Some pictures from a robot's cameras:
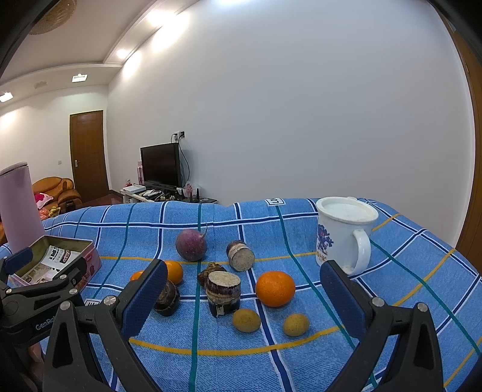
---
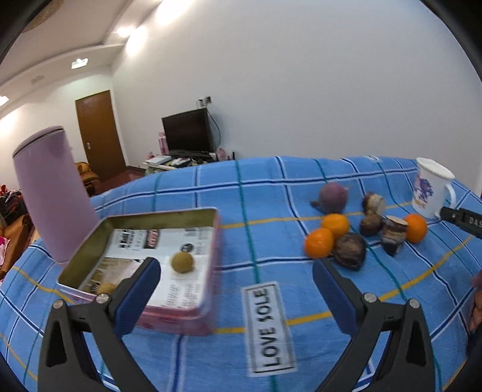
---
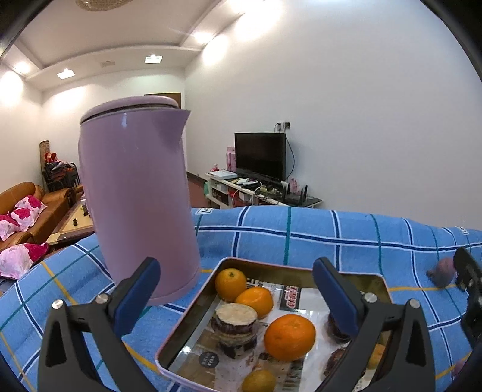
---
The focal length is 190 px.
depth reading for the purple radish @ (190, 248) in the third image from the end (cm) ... 26.9
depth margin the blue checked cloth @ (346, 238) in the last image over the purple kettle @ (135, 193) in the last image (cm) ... 9.4
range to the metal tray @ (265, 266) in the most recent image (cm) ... 20.1
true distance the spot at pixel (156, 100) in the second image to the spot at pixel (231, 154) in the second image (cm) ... 153.5
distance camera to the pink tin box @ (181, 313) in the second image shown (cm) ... 11.7
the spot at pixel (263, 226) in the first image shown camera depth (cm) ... 33.5
